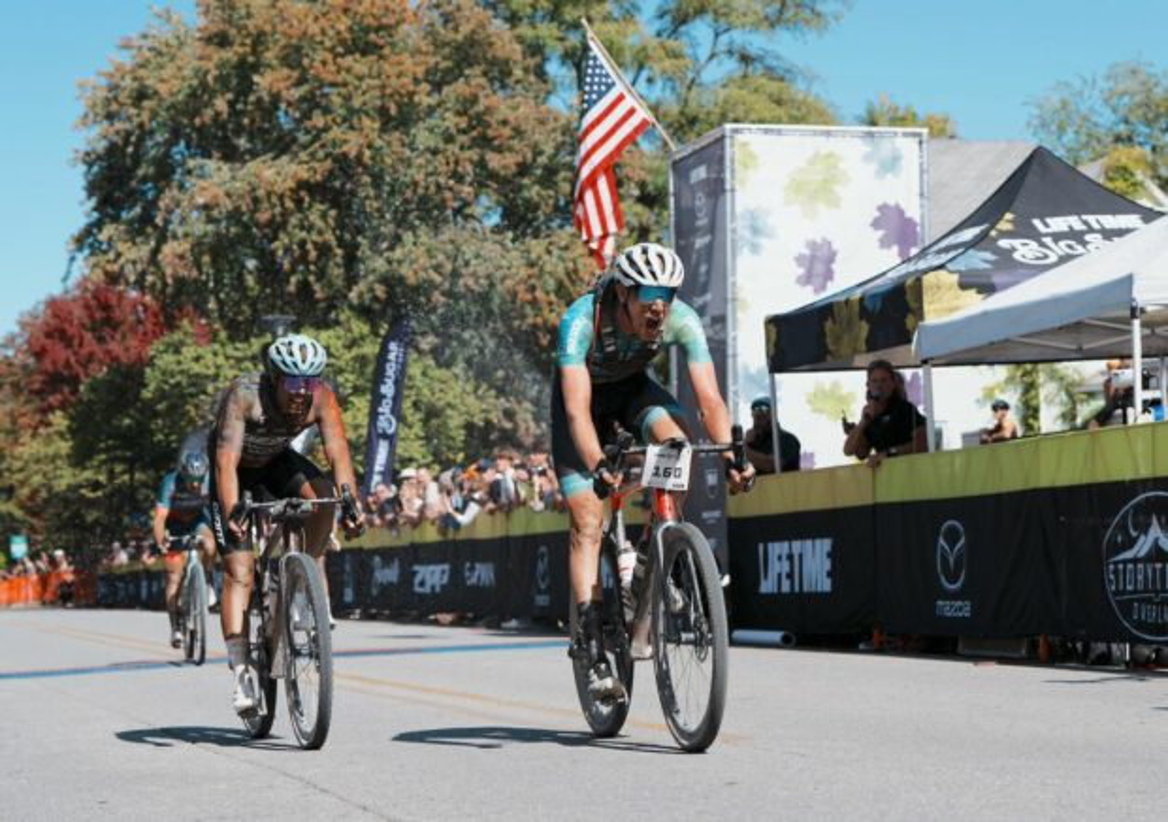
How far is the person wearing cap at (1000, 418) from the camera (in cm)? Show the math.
Opposite edges: (1000, 398), (1000, 441)
Physical size ≈ 35.7 cm
Apparent size = 441 - 398 = 43 px
Focal length ≈ 2170 px
Distance = focal length · physical size / apparent size = 2170 · 35.7 / 43 = 1801.6 cm
